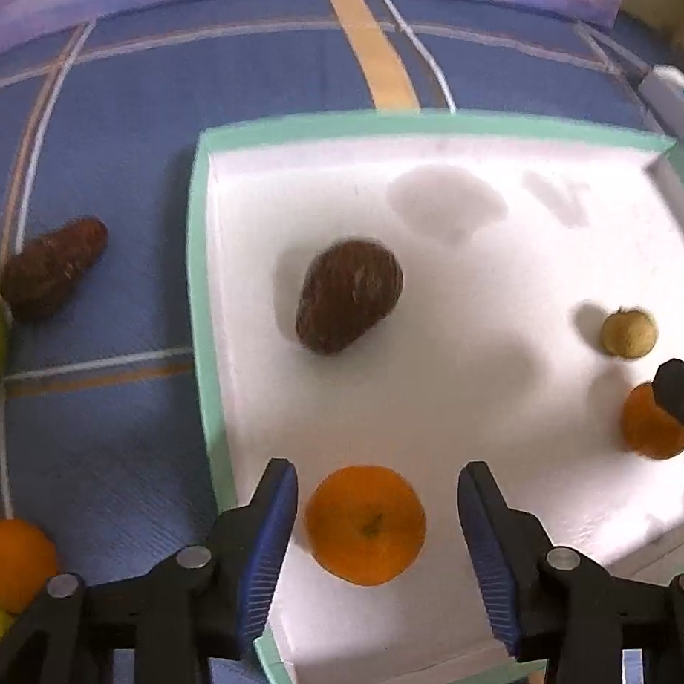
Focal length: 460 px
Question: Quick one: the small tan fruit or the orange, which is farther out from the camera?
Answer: the small tan fruit

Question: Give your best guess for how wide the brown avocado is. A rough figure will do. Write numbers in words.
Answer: five centimetres

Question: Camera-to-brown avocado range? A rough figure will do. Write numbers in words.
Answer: sixteen centimetres

